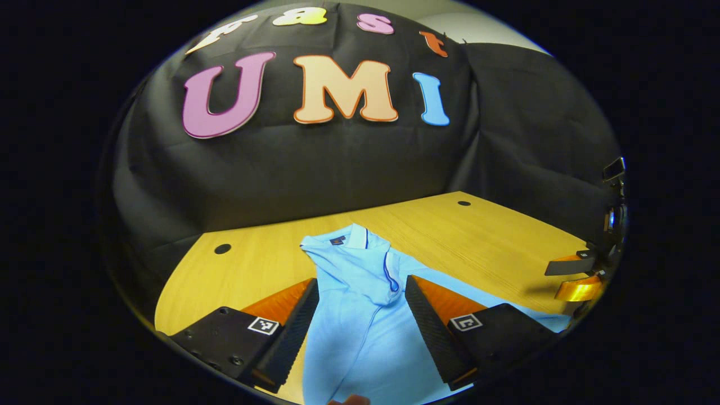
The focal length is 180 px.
**Question:** Can you estimate how far point column 234, row 205 is from point column 261, row 211? Measure in cm.
**Answer:** Around 8.9cm.

**Question:** Which is the more faraway one, point column 463, row 287 or point column 232, row 194?
**Answer:** It would be point column 232, row 194.

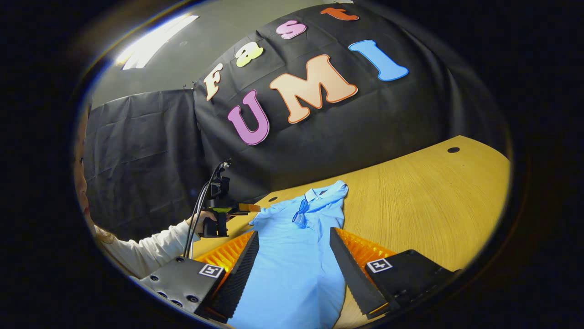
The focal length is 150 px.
**Question:** Can you estimate how far point column 199, row 107 is from point column 264, row 140? Measure in cm.
**Answer:** Around 74.4cm.

**Question:** Which is the more faraway one, point column 382, row 85 or point column 199, row 107?
**Answer:** It would be point column 199, row 107.

